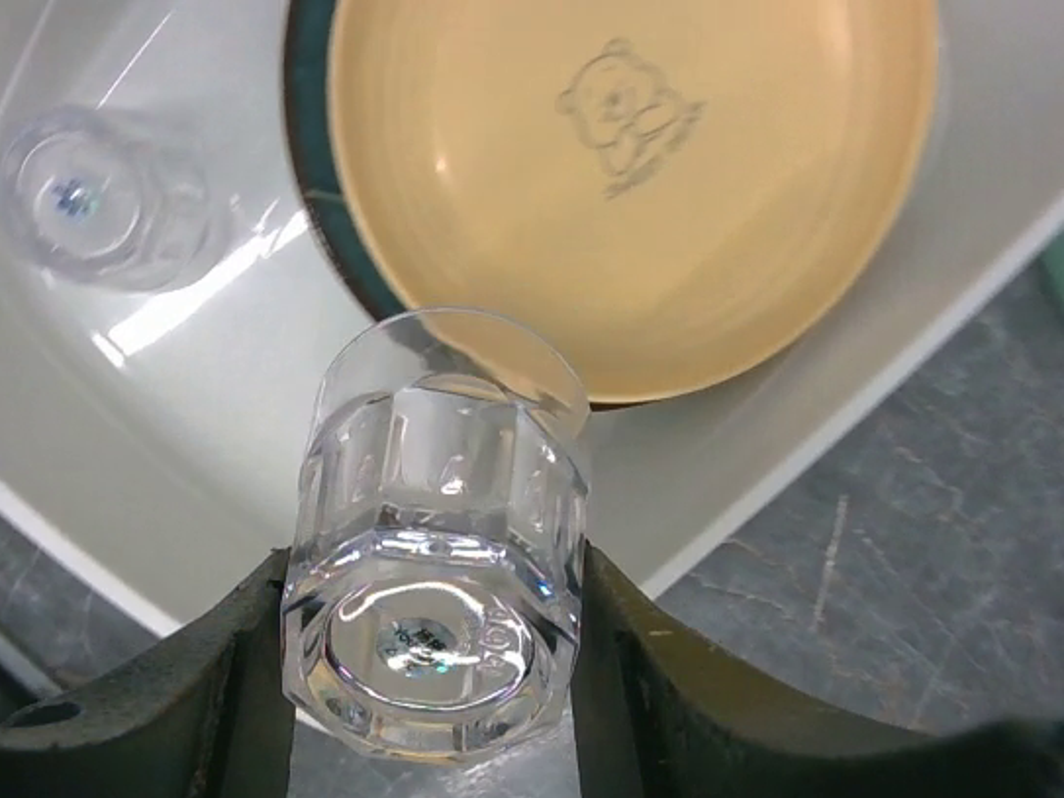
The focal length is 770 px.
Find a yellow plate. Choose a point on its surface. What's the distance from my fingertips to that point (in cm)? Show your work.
Where the fingertips would meet: pixel (436, 573), depth ≈ 14.9 cm
Yellow plate: pixel (661, 181), depth ≈ 28.0 cm
Ahead = object depth − fingertip depth = 28.0 − 14.9 = 13.1 cm
Right of the fingertips ≈ 8.0 cm
Down from the fingertips ≈ -12.6 cm
Distance = √(ahead² + right² + down²) = √(13.1² + 8.0² + (-12.6)²) = 19.9 cm
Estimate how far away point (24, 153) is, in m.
0.216
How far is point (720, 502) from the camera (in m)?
0.258
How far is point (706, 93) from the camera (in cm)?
27.1
